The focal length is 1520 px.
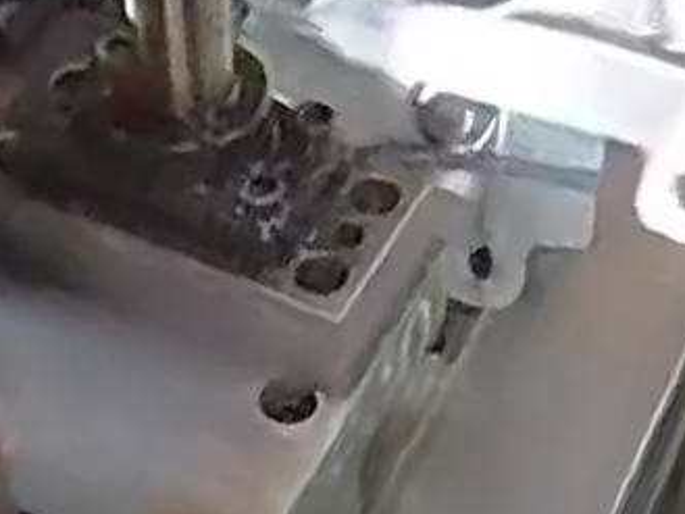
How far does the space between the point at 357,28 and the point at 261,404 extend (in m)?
0.15

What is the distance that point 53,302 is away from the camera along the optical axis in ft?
1.79

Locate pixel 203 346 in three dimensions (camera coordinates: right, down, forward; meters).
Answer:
(-0.048, 0.031, 0.534)

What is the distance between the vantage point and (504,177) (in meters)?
0.65

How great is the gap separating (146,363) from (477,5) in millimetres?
174

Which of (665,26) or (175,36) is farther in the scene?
(665,26)

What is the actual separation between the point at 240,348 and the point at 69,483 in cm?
7.3

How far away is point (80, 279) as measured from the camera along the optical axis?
549mm

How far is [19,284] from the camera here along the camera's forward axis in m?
0.56

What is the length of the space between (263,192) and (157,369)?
0.08m

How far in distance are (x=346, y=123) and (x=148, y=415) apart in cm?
22.8

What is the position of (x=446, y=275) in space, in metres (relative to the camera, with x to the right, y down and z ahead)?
(0.045, 0.008, 0.659)

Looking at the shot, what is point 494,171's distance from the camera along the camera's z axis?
25.59 inches

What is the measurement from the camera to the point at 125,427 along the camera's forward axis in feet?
1.68

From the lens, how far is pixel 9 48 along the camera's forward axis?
76.9 cm

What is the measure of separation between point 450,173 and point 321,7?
0.13m

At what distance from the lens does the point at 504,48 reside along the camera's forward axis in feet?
1.82

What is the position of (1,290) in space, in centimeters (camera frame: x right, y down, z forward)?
(-11.9, 1.1, 55.0)

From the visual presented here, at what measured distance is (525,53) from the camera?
1.822ft
